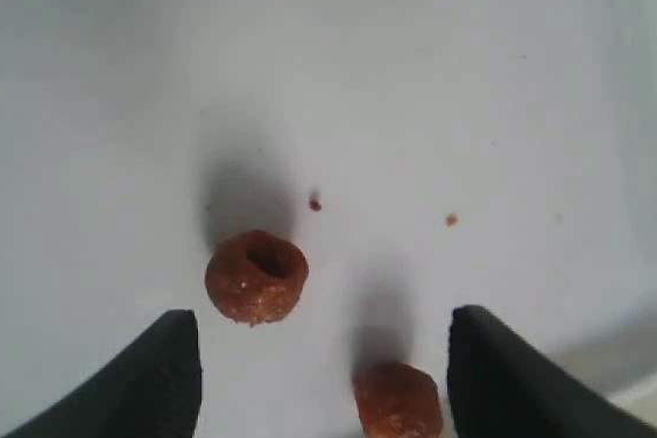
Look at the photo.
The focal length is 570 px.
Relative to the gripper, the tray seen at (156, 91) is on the left.
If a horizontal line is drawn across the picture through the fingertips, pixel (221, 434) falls below it.
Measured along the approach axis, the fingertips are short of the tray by 1.9 in.
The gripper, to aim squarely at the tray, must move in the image up.
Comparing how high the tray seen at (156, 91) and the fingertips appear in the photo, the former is higher.
